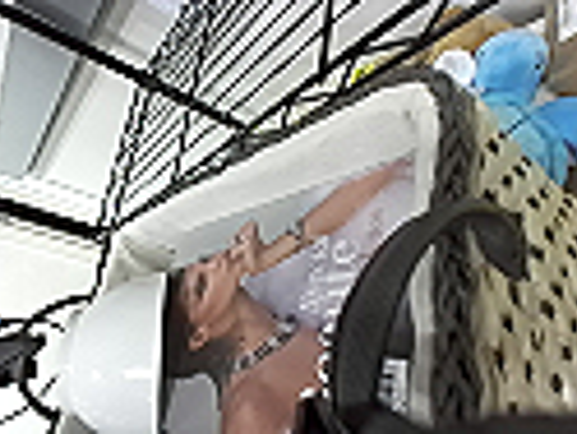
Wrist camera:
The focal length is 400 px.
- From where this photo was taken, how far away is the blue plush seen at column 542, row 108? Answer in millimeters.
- ~434 mm
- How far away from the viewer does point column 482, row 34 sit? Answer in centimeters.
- ~50.3 cm
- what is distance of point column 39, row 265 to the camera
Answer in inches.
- ~92.8 in
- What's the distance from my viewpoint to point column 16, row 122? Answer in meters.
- ~1.020 m
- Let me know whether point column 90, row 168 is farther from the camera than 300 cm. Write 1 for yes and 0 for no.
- 0
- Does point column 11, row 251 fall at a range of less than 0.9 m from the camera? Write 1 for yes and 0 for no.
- 0
